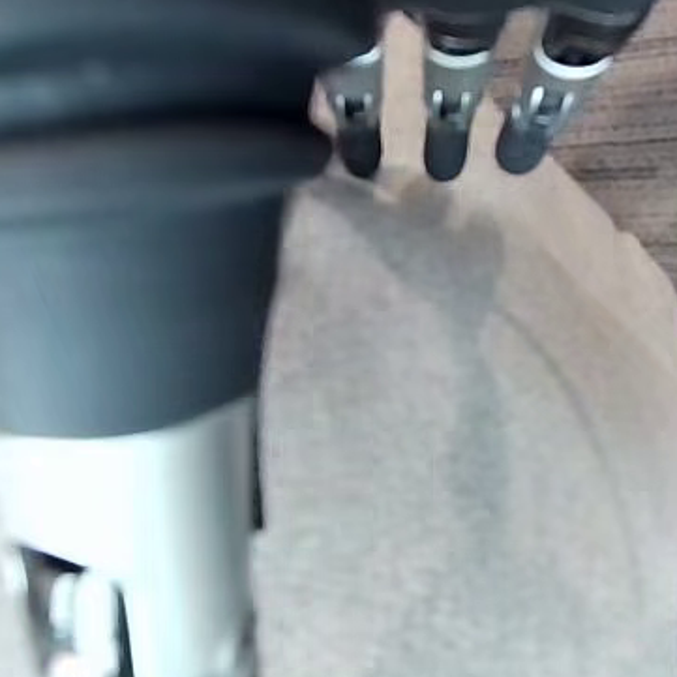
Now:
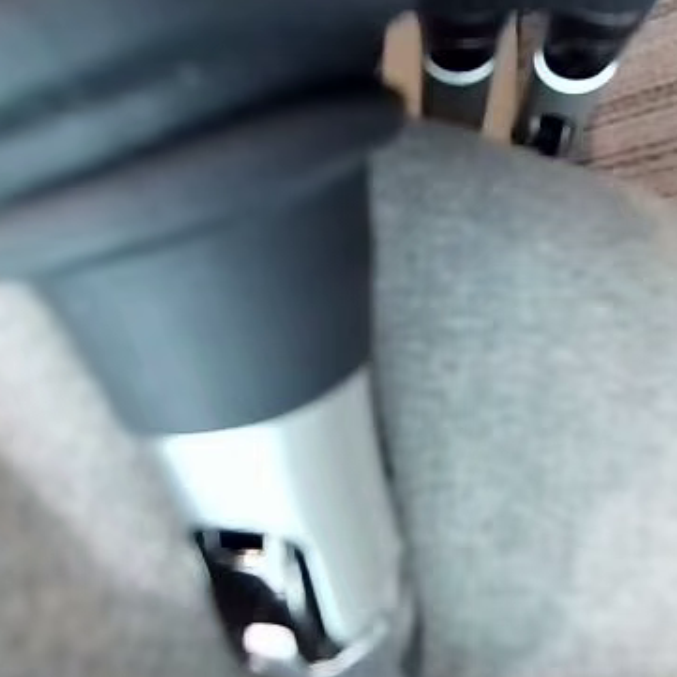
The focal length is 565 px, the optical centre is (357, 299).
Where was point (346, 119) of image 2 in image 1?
on the gripper
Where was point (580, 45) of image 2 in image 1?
on the gripper
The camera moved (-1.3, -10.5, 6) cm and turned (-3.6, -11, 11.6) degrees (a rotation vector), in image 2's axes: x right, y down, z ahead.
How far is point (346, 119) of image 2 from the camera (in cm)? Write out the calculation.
Match in image 1: it moves with the camera, so can't triangulate
Depth ≈ 6.1 cm
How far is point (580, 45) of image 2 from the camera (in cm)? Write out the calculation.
Match in image 1: it moves with the camera, so can't triangulate
Depth ≈ 10.8 cm
